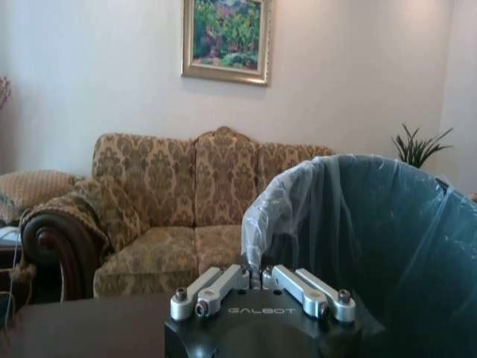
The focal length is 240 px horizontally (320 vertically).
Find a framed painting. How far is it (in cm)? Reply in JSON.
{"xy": [226, 33], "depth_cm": 221.8}
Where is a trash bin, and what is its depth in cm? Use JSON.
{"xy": [371, 224], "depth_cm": 31.1}
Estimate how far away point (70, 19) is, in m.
1.94
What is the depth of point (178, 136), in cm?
221.4
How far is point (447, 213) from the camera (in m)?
0.27
